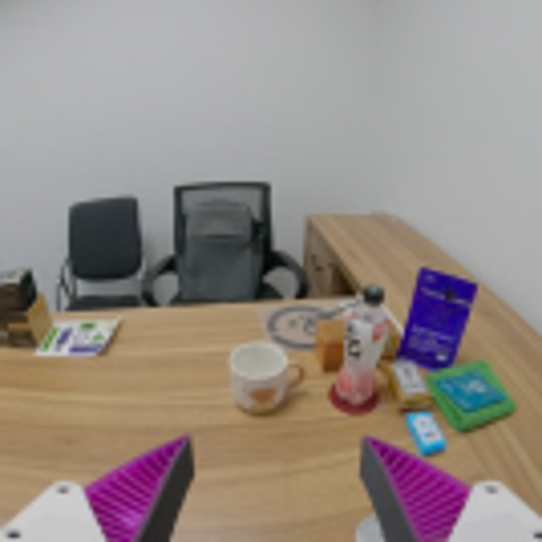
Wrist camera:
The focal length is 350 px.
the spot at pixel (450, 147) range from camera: 45.9 inches
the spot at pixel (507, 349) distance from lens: 27.3 inches
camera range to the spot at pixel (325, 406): 22.2 inches
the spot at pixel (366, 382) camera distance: 20.9 inches
